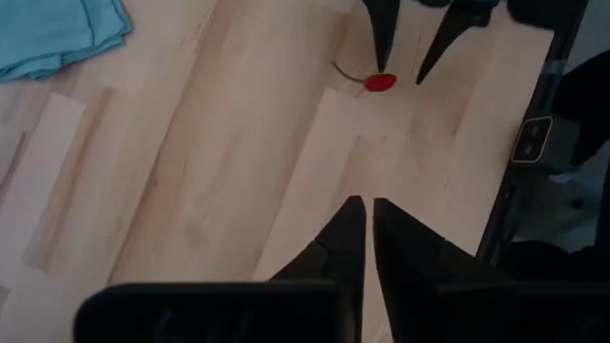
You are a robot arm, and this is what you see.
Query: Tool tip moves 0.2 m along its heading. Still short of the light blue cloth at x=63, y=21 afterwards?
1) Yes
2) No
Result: 1) Yes
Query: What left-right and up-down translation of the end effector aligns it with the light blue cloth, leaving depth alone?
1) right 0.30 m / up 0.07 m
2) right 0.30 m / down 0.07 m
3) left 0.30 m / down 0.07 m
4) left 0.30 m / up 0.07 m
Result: 4) left 0.30 m / up 0.07 m
